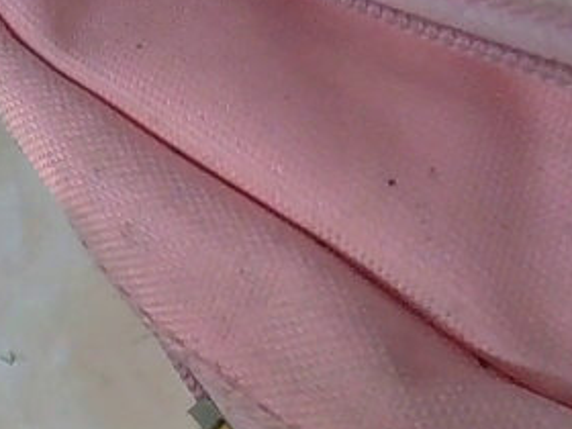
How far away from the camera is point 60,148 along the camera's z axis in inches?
3.47

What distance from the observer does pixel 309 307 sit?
72 mm

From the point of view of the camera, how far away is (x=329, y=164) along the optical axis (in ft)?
0.253

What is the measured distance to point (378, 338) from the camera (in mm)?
69

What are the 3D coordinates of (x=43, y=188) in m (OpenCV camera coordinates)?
(-0.063, -0.007, 0.208)

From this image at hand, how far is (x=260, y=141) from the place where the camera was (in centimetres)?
8.0

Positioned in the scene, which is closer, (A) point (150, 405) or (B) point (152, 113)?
(B) point (152, 113)

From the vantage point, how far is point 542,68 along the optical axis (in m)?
0.074

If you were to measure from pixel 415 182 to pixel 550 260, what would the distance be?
1.4cm

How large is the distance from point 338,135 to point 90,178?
0.027 metres

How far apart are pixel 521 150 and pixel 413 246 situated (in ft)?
0.042

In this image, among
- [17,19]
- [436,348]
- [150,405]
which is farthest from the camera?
[150,405]

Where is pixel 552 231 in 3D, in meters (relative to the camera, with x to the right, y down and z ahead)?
(0.023, 0.002, 0.071)

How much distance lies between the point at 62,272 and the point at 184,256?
5.09 inches

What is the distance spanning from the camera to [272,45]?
0.085 metres

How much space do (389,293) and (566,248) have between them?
0.015 m

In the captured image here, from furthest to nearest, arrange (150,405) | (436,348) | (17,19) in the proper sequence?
(150,405) > (17,19) > (436,348)

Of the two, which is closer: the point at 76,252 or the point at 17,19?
the point at 17,19

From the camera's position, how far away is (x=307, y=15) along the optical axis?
8.5 centimetres

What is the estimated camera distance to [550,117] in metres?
0.074

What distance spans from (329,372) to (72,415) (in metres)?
0.134

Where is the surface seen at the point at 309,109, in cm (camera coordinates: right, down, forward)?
(0.2, -1.0, 8.0)

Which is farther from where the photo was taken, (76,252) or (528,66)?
(76,252)
